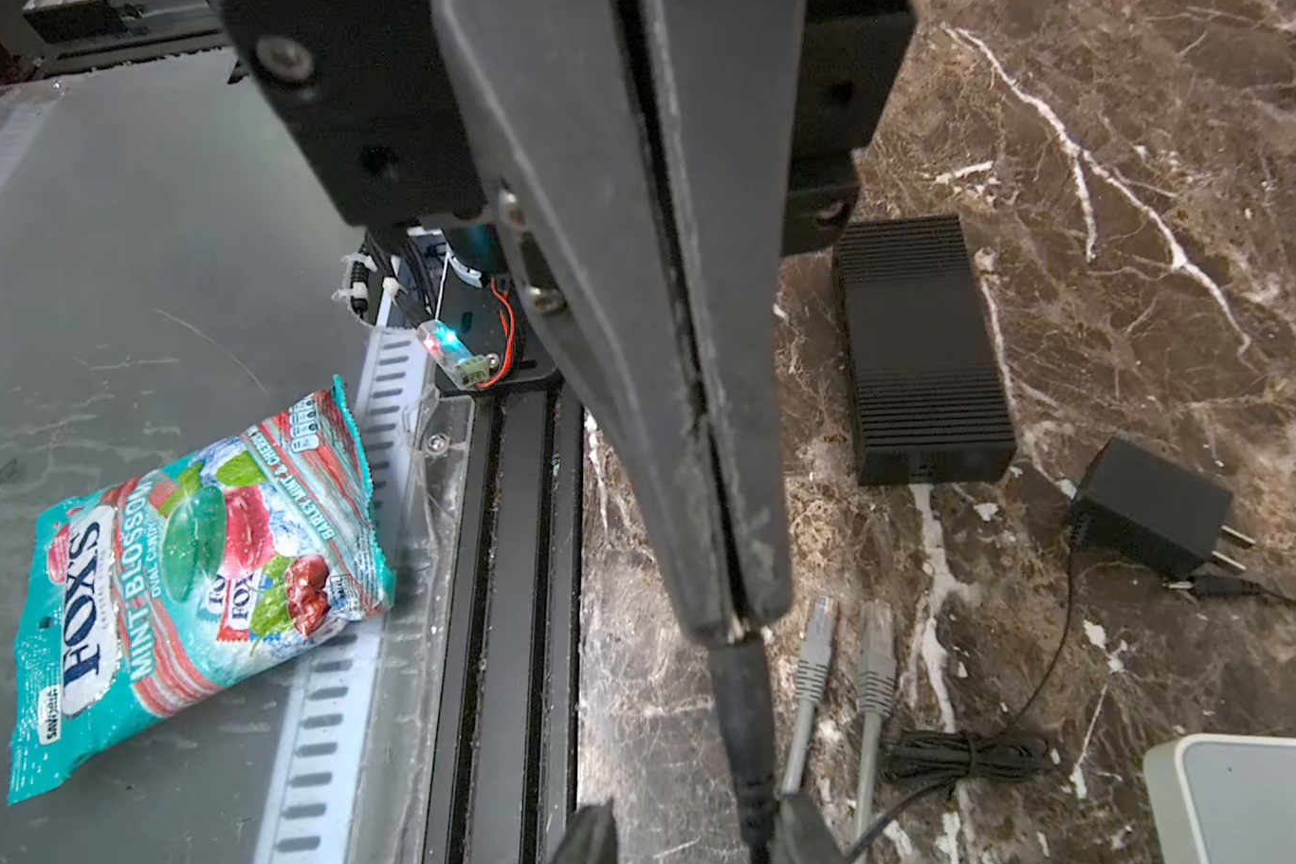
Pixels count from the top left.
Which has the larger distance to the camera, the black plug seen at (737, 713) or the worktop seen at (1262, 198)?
the worktop

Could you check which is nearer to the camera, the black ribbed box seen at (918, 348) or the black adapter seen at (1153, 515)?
the black adapter

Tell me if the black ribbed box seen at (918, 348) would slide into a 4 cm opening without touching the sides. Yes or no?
no

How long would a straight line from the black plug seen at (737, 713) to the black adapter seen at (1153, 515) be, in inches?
about 9.8 in

